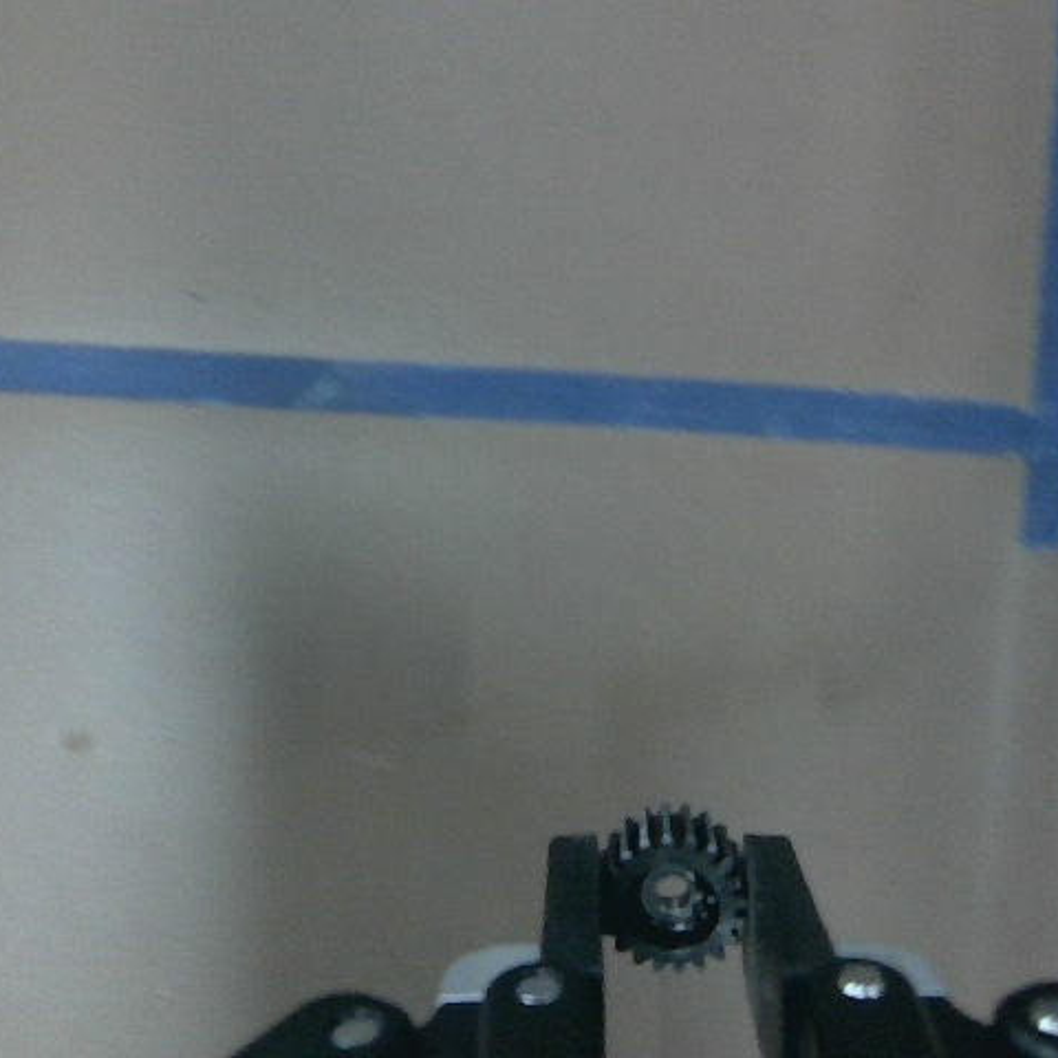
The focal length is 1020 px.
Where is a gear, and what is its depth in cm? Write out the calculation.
Position in the image: (675, 902)
Edge pixels: (674, 812), (674, 964)
Span in the image = 964 − 812 = 152 px
Real span ≈ 2.1 cm
Distance from the camera = focal length × real span / span in the image = 1020 × 2.1 / 152 = 14.1 cm
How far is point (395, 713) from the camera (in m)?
0.206
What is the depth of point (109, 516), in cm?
20.2
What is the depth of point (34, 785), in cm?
21.0
